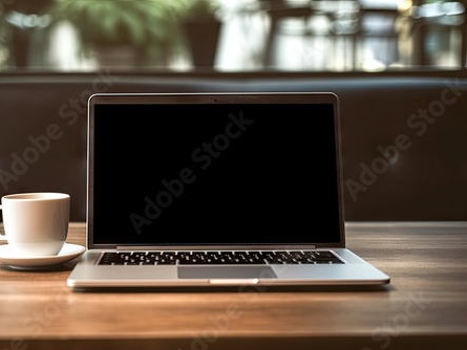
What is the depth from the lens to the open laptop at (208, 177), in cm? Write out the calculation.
Opposite edges: (66, 279), (388, 277)
Physical span parallel to the image plane ≈ 39.6 cm
Span in the image = √((388 - 66)² + (279 - 277)²) = 322 px
Focal length ≈ 1150 px
Depth = focal length × physical span / span in the image = 1150 × 39.6 / 322 = 141.4 cm
